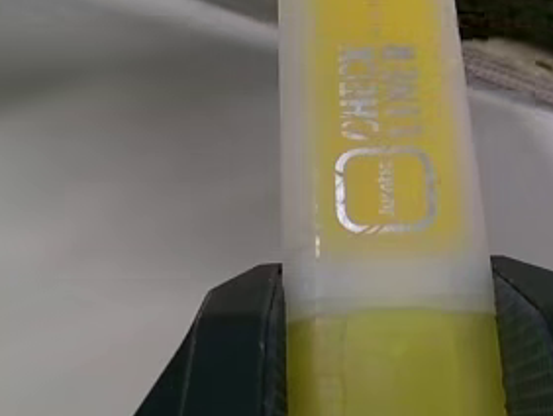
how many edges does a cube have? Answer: 12 edges
depth of the spot at (x=406, y=283)
Use cm. Answer in JSON. Answer: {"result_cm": 8.7}
Please tell me the depth of the spot at (x=408, y=311) as seen from the camera. Use cm. Answer in JSON. Answer: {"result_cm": 8.6}
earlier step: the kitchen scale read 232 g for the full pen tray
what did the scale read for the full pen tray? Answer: 232 g
Estimate the camera's range to the highlighter near (x=379, y=228). Use cm. Answer in JSON. Answer: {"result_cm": 9.1}
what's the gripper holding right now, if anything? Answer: it's holding a yellow highlighter between its two jaws.
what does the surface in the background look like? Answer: a plain, pale grey-white surface
what's the real distance the highlighter near (x=379, y=228) to the spot at (x=224, y=387)
Use cm. Answer in JSON. Answer: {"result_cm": 3.2}
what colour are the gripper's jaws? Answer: black or very dark
